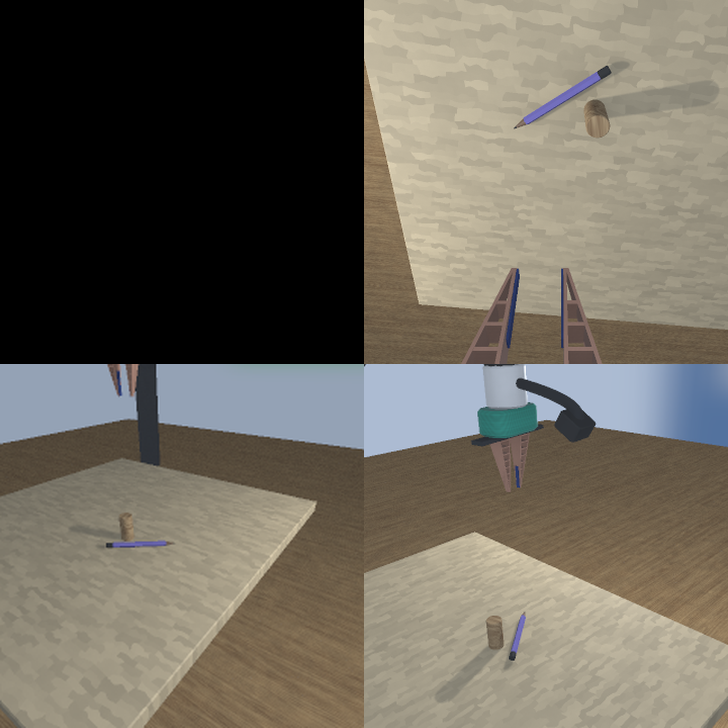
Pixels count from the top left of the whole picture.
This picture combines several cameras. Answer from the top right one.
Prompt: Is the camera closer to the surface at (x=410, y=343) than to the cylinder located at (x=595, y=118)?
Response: nope

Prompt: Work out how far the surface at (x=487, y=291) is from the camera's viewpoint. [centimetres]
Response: Its depth is about 59.9cm.

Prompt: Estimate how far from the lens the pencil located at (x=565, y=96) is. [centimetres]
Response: About 37.2cm.

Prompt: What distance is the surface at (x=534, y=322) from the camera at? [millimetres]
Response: About 1888mm.

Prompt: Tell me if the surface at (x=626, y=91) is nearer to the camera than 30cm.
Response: nope

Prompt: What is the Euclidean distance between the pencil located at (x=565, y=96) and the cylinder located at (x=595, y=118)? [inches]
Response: That's roughly 2.2in.

